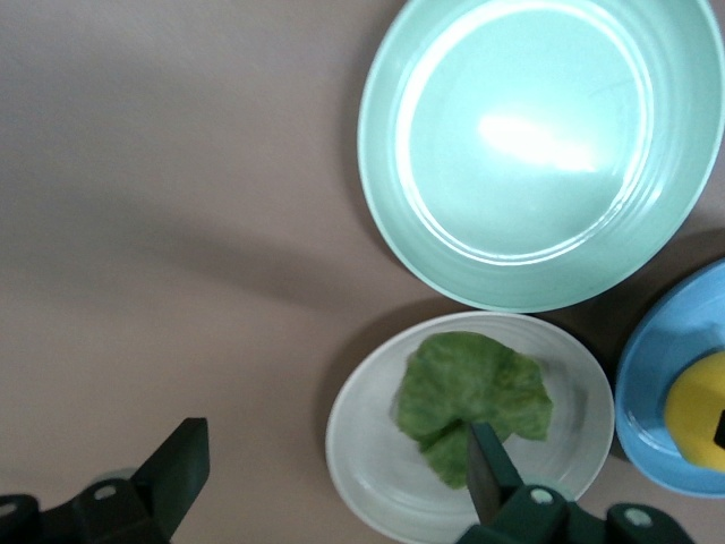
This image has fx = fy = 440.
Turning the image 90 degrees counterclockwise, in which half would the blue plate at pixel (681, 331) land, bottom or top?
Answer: top
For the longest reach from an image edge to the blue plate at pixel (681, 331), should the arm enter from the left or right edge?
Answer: left
